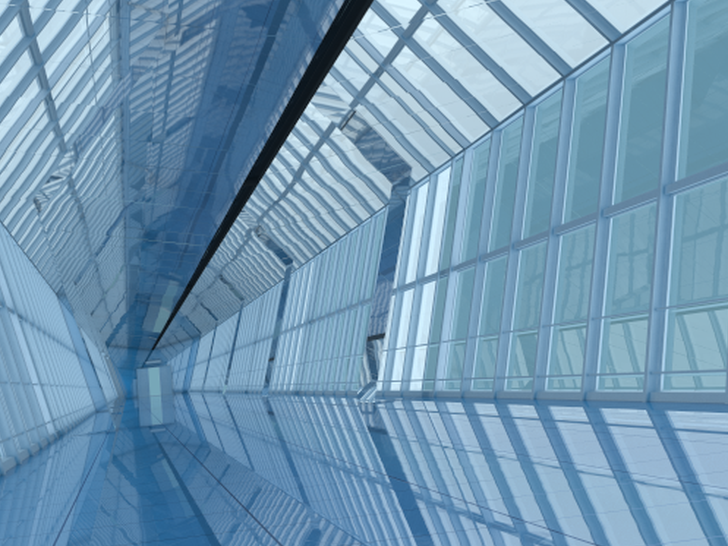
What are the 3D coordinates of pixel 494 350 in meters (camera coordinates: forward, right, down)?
(36.90, 3.59, 1.97)

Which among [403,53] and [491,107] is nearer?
[403,53]

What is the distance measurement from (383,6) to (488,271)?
92.3 feet

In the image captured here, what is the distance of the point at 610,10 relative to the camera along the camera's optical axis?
47.4 feet

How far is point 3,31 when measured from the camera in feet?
39.1

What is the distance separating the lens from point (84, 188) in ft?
71.2

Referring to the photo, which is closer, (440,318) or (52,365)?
(52,365)

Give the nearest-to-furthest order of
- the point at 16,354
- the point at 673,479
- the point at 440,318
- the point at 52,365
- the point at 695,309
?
the point at 673,479, the point at 16,354, the point at 52,365, the point at 695,309, the point at 440,318

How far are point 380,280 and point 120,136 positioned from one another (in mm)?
10429

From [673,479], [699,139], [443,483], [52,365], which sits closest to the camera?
[673,479]

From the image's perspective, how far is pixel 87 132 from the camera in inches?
659

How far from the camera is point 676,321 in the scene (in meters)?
33.8

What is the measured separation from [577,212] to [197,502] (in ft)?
94.0

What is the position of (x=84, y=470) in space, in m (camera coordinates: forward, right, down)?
(12.62, -2.69, 1.82)

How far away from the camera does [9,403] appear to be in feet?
56.4

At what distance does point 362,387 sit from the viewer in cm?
2618

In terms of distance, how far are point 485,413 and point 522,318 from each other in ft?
67.1

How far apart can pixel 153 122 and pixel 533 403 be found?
6.08m

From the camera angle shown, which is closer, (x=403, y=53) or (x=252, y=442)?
(x=403, y=53)

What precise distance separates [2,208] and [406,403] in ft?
27.3

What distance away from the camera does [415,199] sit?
25140 mm

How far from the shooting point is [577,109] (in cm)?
3799

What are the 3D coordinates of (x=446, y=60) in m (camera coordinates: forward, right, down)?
(14.29, 0.96, -2.40)
